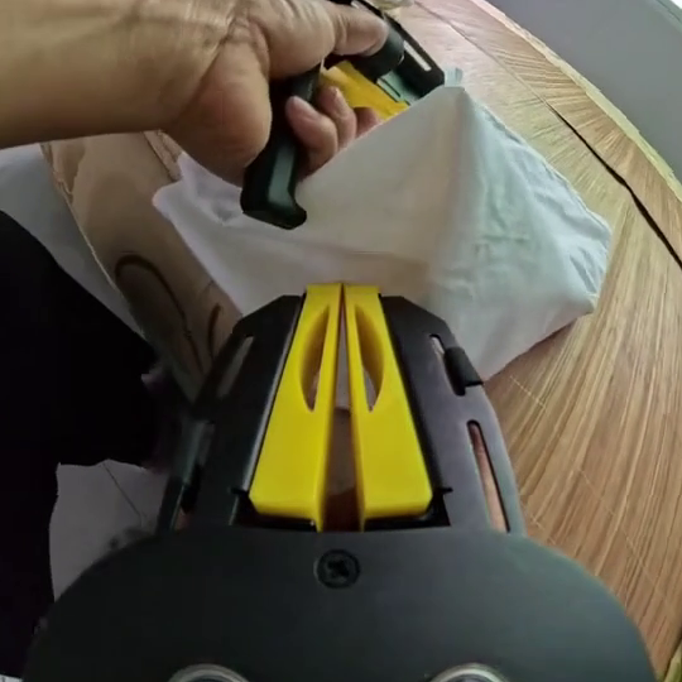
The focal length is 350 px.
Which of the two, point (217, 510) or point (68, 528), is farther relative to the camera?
point (68, 528)

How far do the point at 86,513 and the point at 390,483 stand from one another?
71.7 centimetres

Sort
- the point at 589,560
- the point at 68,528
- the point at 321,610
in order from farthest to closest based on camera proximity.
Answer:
1. the point at 68,528
2. the point at 589,560
3. the point at 321,610

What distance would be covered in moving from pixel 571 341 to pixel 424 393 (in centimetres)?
25.9

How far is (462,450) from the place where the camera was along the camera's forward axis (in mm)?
70

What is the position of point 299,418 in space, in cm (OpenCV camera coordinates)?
(-0.9, 1.7, 7.7)

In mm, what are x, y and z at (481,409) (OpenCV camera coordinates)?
(32, 16, 77)

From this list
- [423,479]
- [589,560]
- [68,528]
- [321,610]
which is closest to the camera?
[321,610]

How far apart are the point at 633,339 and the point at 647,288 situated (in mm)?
161

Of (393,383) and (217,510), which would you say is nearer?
(217,510)

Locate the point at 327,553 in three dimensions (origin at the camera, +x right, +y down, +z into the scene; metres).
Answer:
(-0.002, 0.034, 0.051)

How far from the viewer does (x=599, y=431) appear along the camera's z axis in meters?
0.24

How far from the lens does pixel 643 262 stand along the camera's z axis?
0.43m

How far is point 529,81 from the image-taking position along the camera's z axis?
58.2 centimetres

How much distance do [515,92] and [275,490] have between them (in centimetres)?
74.1

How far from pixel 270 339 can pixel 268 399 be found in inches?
0.79

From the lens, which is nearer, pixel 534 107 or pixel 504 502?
pixel 504 502

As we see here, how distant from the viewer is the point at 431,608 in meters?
0.04

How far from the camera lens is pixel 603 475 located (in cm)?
23.1

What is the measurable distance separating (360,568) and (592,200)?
23.68 inches

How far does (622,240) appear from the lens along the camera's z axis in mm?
418

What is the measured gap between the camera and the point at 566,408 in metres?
0.24

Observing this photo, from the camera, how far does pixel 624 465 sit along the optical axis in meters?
0.24
